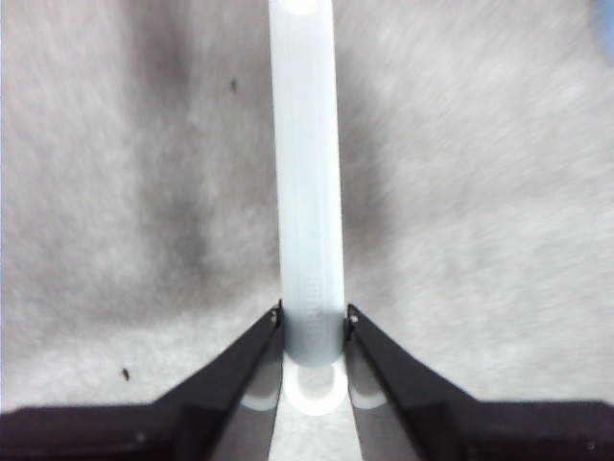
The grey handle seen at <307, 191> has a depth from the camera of 4.5 inches.
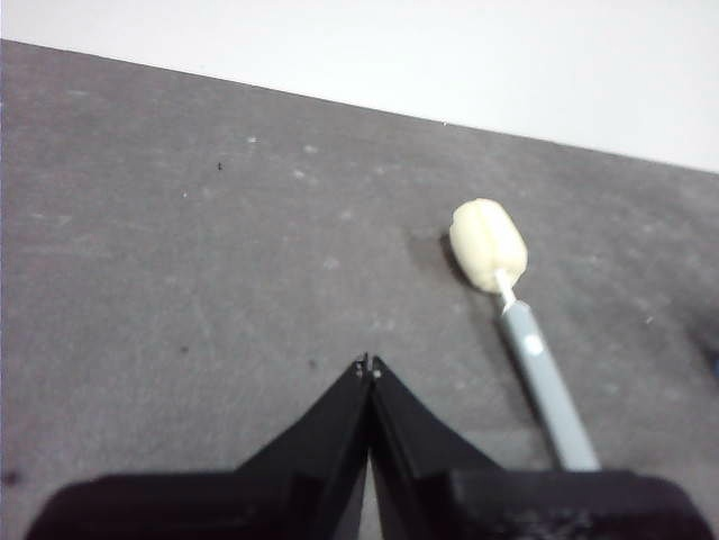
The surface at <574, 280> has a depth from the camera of 18.3 inches.
